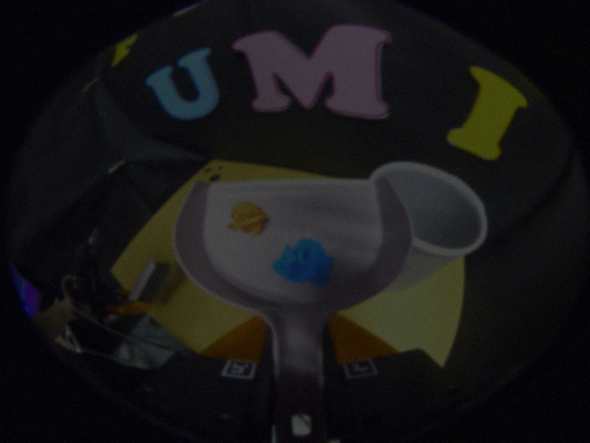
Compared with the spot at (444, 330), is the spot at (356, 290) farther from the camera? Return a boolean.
False

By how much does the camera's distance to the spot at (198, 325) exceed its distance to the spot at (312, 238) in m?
That's about 0.057 m.

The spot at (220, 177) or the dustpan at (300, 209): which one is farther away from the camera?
The spot at (220, 177) is deeper.

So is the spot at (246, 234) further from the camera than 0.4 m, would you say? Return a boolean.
False

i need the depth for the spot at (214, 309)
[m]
I'd estimate 0.248 m.

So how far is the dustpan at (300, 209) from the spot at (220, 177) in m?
Looks like 0.349 m.

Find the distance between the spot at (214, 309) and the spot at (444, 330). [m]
Estimated: 0.350 m.

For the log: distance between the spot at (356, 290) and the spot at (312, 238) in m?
I'd say 0.062 m.

